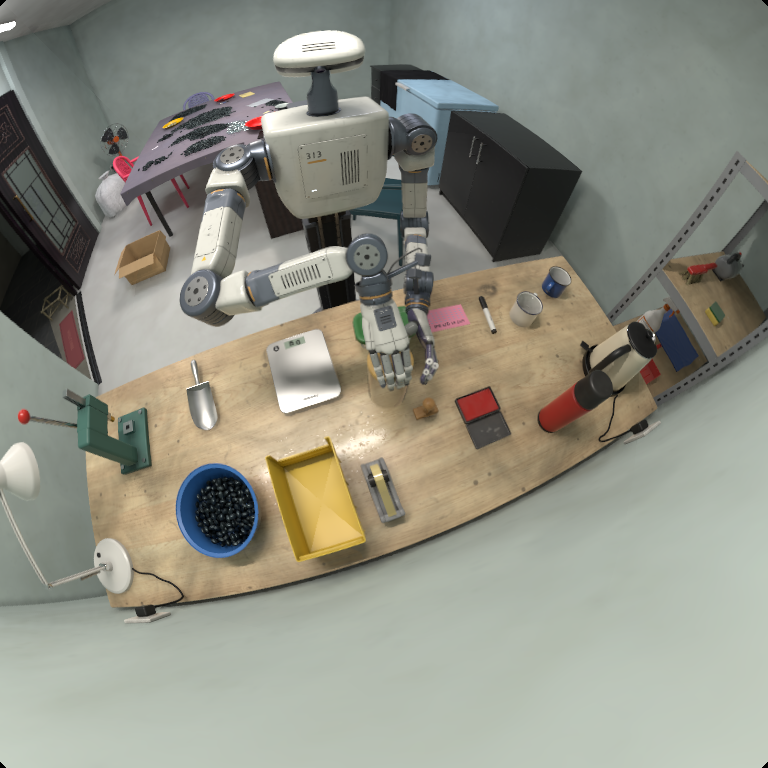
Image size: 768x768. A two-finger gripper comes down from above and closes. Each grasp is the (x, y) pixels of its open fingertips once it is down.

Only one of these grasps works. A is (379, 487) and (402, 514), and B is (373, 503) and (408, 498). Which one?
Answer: B

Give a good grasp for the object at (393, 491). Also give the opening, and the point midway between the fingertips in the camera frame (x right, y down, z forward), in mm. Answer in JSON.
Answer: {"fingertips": [[367, 494], [396, 483]], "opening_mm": 72, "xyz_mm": [-4, 240, 716]}

